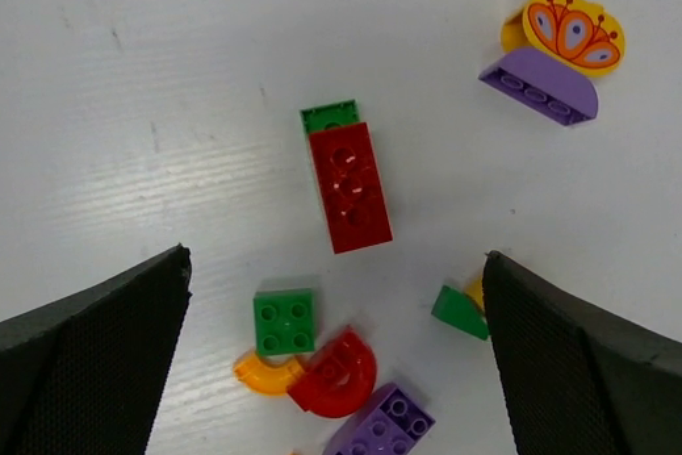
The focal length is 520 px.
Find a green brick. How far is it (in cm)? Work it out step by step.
Position in the image: (284, 314)
Opposite edges: (282, 290), (287, 353)
Span in pixels = sqrt((287 - 282)^2 + (353 - 290)^2) = 63 px
Physical span: about 3.4 cm
Depth = focal length * physical span / span in pixels = 520 * 3.4 / 63 = 28.1 cm
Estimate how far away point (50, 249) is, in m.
0.28
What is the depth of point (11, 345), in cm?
7.9
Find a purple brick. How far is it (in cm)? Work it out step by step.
Position in the image: (530, 75)
Opposite edges: (500, 60), (597, 113)
Span in pixels = sqrt((597 - 500)^2 + (113 - 60)^2) = 111 px
Physical span: about 6.3 cm
Depth = focal length * physical span / span in pixels = 520 * 6.3 / 111 = 29.5 cm
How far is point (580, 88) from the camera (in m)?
0.28
